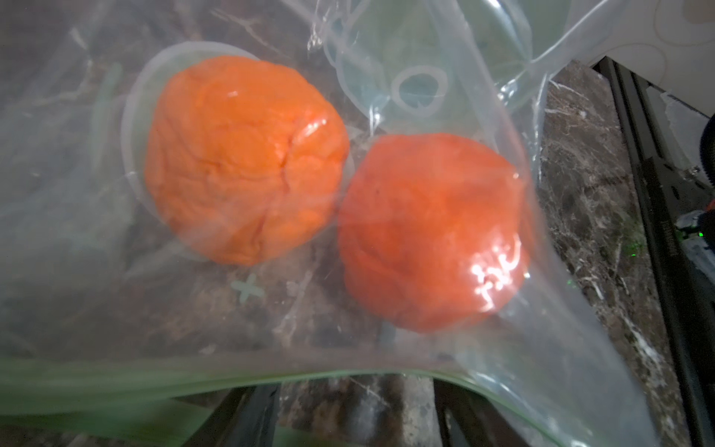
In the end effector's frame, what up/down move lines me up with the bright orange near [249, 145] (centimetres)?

up by 7.4

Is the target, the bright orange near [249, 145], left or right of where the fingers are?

left

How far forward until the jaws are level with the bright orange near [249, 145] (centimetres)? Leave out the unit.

1.2

